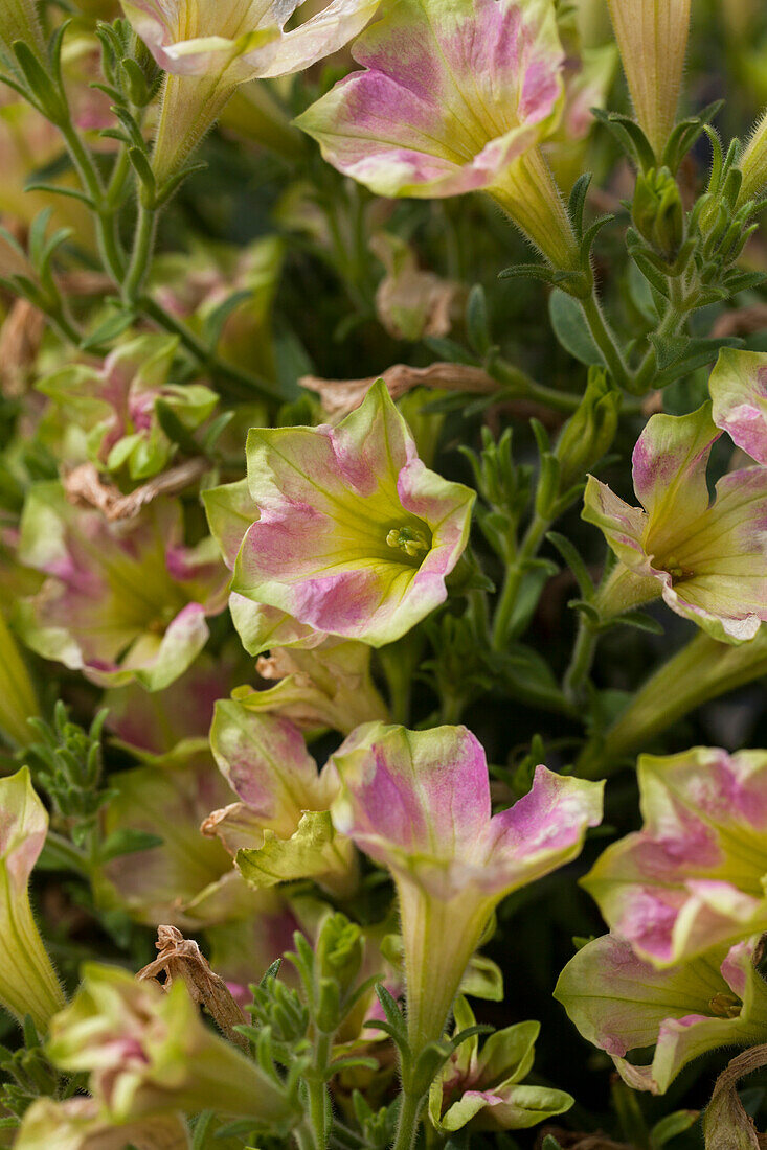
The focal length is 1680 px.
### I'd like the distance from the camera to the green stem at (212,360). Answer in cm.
35.2 cm

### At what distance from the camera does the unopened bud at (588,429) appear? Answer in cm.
29.6 cm

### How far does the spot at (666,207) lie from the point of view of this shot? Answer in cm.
27.3 cm

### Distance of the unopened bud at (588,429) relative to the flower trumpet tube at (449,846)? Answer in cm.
8.2 cm

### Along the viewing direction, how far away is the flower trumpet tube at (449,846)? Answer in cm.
25.6 cm

